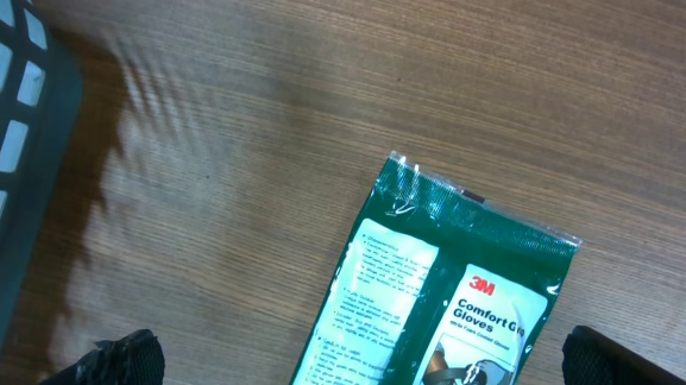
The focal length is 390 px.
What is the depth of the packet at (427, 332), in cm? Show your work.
Real span ≈ 13.2 cm
Endpoints: (329, 287), (517, 375)
Span in pixels = √((517 − 329)² + (375 − 287)²) = 208 px
Distance = focal length × real span ÷ span in pixels = 390 × 13.2 ÷ 208 = 24.8 cm
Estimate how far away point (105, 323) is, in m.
0.245
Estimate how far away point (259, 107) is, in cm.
25.5
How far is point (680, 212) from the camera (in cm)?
26.5
